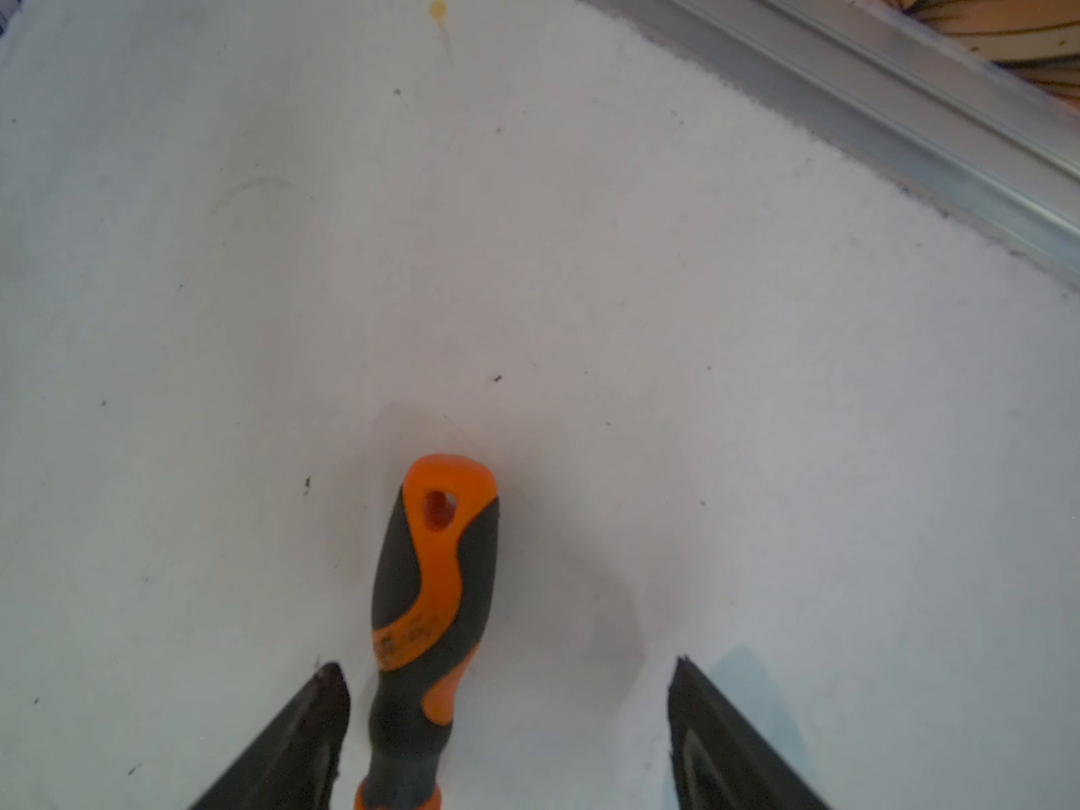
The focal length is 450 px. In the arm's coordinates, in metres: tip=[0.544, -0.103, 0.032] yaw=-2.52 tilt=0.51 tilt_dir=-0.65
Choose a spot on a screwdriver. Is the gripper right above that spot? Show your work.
Screwdriver: at (435, 569)
Going straight down, the gripper lands at: (514, 643)
Error right in the picture ~ -0.013 m
Error up in the picture ~ 0.024 m
Picture right, in the arm's axes = (cos(yaw), sin(yaw)) = (cos(-2.52), sin(-2.52)) = (-0.813, -0.582)
Picture up, in the arm's axes = (-sin(yaw), cos(yaw)) = (0.582, -0.813)
Move = error right * picture right + error up * picture up = -0.013 * (-0.813, -0.582) + 0.024 * (0.582, -0.813) = (0.025, -0.012) m
New position = tip + move = (0.544, -0.103) + (0.025, -0.012) = (0.569, -0.115) m
Length of the move = sqrt(0.025**2 + (-0.012)**2) = 0.028 m
Lined up (within 0.02 m)? 0.028 >= 0.02, so no
